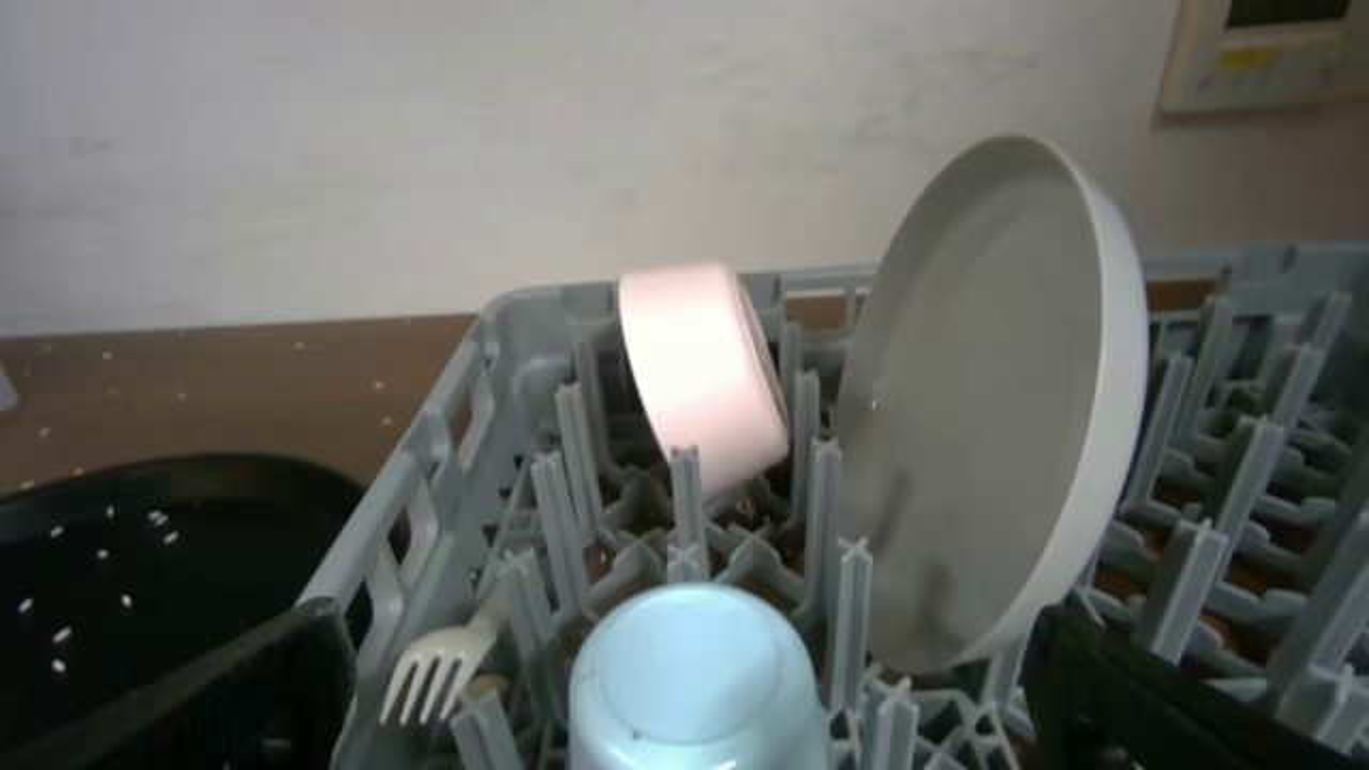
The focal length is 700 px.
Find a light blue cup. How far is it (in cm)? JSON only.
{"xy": [691, 681], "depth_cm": 16.0}
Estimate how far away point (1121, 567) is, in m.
0.31
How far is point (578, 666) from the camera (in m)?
0.17
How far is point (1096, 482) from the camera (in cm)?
16.6
